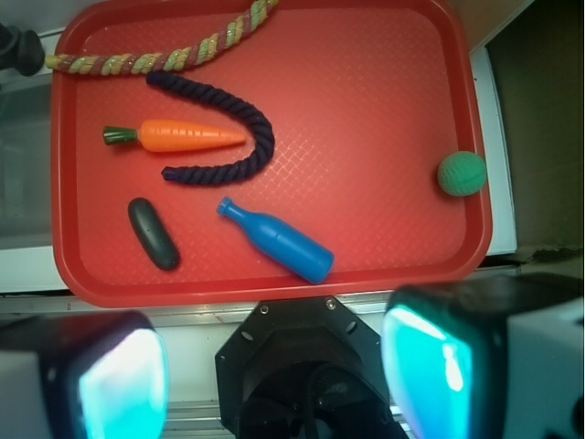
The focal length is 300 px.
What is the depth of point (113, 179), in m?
0.281
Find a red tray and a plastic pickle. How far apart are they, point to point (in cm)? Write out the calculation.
Red tray: pixel (366, 110), depth ≈ 29.2 cm
Plastic pickle: pixel (153, 234), depth ≈ 26.7 cm
Difference across the image ≈ 23.1 cm
Depth difference = 29.2 - 26.7 = 2.5 cm
Total distance = √(difference across the image² + depth difference²) = √(23.1² + 2.5²) = 23.2 cm
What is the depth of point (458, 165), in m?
0.263
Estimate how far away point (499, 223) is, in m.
0.293
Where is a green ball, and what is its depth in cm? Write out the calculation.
Pixel: (462, 173)
Edges: (438, 174), (486, 174)
Size in the image = 486 - 438 = 48 px
True size ≈ 4.1 cm
Distance = focal length × true size / size in the image = 300 × 4.1 / 48 = 25.6 cm
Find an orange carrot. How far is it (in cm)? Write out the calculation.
Pixel: (178, 137)
Edges: (103, 136), (245, 136)
Size in the image = 245 - 103 = 142 px
True size ≈ 12.9 cm
Distance = focal length × true size / size in the image = 300 × 12.9 / 142 = 27.3 cm
